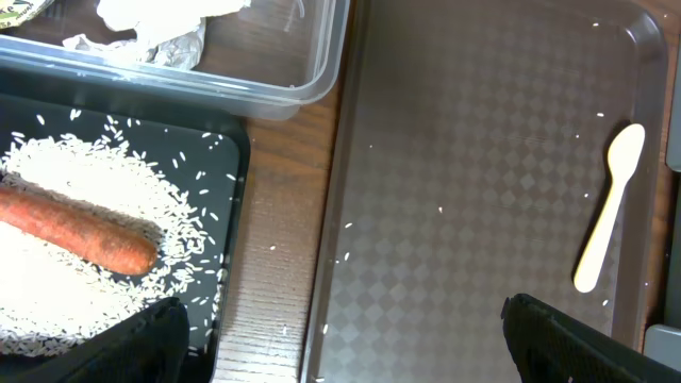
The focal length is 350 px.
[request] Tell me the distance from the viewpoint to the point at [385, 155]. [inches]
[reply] 10.9 in
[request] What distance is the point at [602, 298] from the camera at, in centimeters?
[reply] 31.7 cm
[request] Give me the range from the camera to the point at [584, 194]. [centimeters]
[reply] 31.5 cm
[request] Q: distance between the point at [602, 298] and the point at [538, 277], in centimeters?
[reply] 7.2 cm
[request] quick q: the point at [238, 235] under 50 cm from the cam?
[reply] Yep
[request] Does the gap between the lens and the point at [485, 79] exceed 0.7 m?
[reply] Nope
